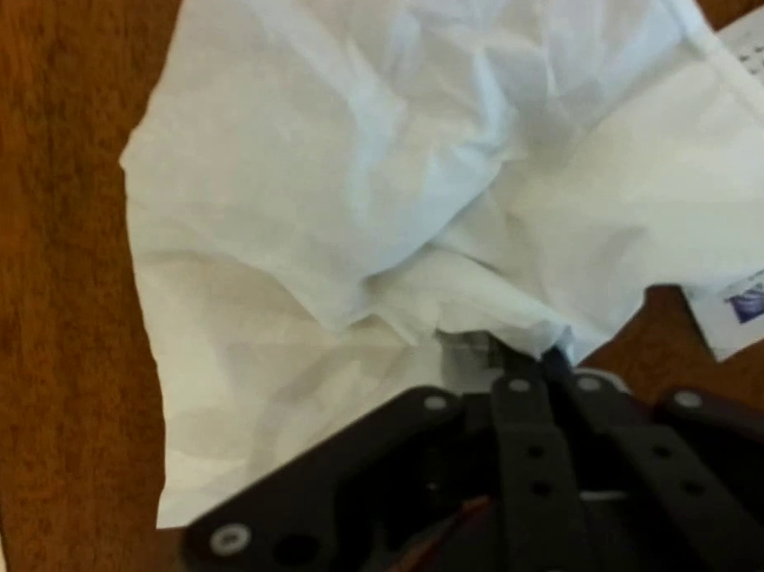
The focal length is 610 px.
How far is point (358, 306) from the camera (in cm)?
14.3
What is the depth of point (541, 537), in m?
0.077
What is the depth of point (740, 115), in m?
0.132
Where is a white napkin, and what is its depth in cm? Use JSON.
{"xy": [448, 156], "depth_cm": 13.0}
